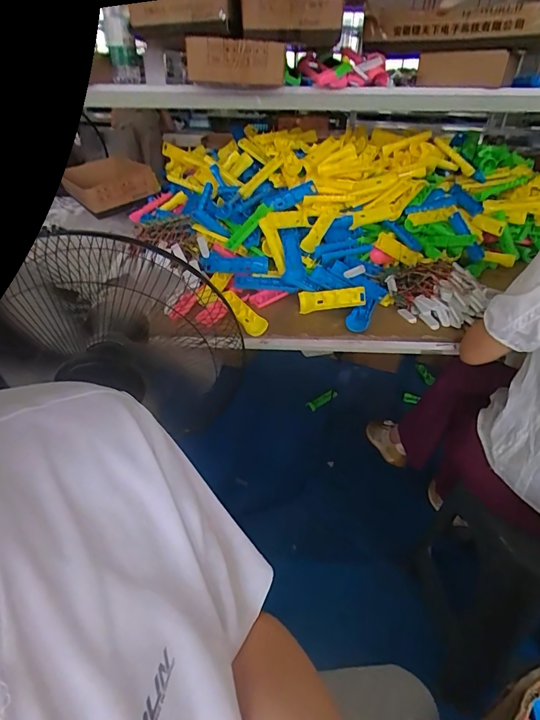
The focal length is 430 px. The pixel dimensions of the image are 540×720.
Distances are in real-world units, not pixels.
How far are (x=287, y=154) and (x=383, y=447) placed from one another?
1.08 metres

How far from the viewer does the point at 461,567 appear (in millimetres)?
1193

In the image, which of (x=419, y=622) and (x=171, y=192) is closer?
(x=419, y=622)

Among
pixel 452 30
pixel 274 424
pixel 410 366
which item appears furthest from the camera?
pixel 410 366

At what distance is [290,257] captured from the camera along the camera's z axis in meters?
1.17

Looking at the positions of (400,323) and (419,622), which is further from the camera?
(419,622)

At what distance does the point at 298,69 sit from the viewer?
1.12 m

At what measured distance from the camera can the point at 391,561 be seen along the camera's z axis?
1323 mm

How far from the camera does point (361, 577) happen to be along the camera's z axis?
1.35 m

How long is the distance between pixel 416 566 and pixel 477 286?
0.82 meters

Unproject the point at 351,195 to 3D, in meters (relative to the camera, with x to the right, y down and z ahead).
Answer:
(0.241, -0.486, 1.271)

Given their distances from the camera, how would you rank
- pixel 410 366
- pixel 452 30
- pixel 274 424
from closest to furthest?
pixel 452 30 < pixel 274 424 < pixel 410 366

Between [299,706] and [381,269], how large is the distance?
1.07 meters

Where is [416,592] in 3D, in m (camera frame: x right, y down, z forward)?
(0.423, 0.672, 1.242)

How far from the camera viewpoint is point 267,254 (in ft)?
3.86

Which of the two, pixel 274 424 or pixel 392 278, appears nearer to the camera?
pixel 392 278

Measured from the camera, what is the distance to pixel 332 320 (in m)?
1.07

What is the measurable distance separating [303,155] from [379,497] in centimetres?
119.0

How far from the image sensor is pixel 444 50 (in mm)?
1152

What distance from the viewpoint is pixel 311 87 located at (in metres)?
1.11

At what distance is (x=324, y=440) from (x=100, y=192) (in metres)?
1.25

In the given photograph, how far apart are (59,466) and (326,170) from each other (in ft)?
4.35

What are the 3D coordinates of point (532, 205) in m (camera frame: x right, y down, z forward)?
(0.822, -0.485, 1.349)
